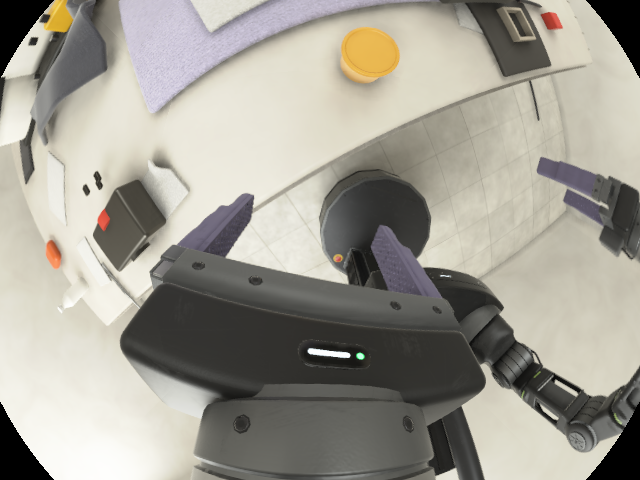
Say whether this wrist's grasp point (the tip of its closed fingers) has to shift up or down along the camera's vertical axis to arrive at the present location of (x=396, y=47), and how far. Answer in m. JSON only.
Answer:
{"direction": "up", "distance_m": 0.277}

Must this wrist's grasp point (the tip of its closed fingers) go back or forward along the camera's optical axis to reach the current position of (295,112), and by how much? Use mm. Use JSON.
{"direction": "forward", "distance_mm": 157}

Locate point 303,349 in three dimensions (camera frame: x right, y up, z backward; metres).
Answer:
(-0.004, -0.027, -0.048)

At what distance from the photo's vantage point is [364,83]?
1.034 ft

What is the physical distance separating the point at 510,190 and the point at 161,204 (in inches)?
78.93

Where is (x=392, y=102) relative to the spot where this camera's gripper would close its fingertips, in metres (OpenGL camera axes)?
(0.139, 0.241, -0.146)

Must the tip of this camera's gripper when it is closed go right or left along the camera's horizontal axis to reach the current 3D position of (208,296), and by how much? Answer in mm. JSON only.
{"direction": "left", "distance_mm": 28}

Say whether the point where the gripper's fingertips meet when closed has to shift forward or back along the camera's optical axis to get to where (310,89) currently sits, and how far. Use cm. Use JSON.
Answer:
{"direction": "forward", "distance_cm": 13.7}

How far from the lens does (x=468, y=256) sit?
1.431 meters

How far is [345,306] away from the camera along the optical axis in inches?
2.66

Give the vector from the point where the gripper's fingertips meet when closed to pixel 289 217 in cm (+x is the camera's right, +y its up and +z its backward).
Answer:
(-17.8, 11.8, -108.6)

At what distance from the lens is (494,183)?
1152mm

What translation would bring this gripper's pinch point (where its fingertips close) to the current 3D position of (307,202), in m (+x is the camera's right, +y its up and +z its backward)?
(-0.068, 0.200, -1.044)

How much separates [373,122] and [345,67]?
0.382 ft

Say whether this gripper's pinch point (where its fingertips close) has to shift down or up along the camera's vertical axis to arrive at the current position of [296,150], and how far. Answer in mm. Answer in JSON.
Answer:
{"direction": "up", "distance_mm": 150}

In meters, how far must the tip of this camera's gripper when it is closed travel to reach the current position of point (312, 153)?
0.242

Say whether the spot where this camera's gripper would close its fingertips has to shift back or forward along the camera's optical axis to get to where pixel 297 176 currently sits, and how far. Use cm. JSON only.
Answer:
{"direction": "forward", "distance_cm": 21.5}

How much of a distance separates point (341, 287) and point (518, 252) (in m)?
2.289

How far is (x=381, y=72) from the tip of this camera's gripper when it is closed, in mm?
259

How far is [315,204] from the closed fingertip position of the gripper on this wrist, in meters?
1.068
